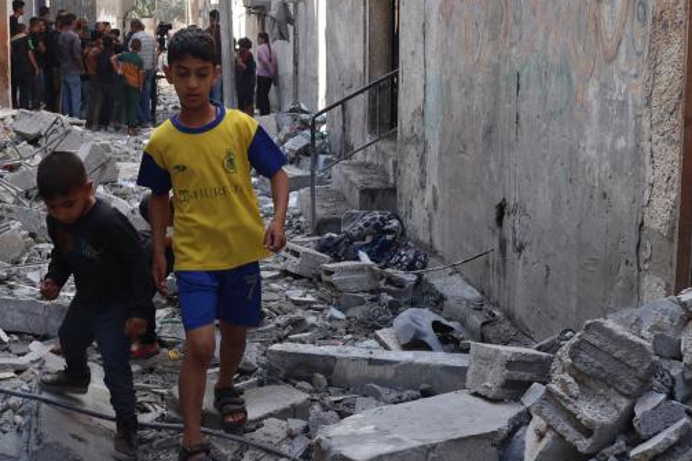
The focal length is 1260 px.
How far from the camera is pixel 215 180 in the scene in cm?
491

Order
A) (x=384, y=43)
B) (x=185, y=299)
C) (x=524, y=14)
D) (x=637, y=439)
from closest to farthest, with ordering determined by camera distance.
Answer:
(x=637, y=439) → (x=185, y=299) → (x=524, y=14) → (x=384, y=43)

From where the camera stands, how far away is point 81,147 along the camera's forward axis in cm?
1299

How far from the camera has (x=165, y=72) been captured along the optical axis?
4992 mm

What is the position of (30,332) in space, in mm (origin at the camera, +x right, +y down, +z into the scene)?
(-1837, 593, 7237)

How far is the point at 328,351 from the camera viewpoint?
615 centimetres

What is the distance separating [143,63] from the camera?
815 inches

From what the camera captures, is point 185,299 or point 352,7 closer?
point 185,299

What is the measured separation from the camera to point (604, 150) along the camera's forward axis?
5.60 metres

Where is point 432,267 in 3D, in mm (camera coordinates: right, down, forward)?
(597, 258, 8752)

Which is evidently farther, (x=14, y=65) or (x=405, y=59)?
(x=14, y=65)

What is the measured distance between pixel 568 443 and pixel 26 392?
265 centimetres

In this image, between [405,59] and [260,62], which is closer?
[405,59]

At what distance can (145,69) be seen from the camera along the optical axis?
2098 centimetres

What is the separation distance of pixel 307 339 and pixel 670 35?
10.2 ft

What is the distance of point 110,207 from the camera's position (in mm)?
5014

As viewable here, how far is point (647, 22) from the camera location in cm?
510

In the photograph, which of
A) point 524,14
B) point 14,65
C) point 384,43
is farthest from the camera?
point 14,65

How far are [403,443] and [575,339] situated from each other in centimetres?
70

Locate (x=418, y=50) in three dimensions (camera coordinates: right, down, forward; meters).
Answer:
(0.55, -1.37, 9.55)

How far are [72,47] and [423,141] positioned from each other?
11498mm

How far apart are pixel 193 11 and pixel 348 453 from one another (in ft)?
177

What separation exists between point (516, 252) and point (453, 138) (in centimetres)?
168
